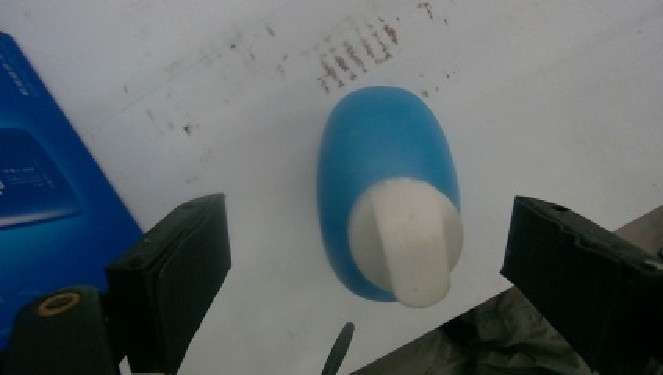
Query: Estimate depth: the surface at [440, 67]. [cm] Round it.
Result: Looks like 27 centimeters.
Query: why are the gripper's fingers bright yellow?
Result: they're not yellow, the gripper's fingers are black.
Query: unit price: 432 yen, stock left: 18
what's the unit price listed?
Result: 432 yen
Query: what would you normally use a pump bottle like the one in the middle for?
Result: it's for dispensing a liquid, like soap or lotion, by pressing the top.
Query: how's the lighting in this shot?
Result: it's fairly dim and a bit dull, but you can still make things out.
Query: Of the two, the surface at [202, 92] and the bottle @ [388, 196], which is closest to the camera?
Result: Pretty sure it's the bottle @ [388, 196].
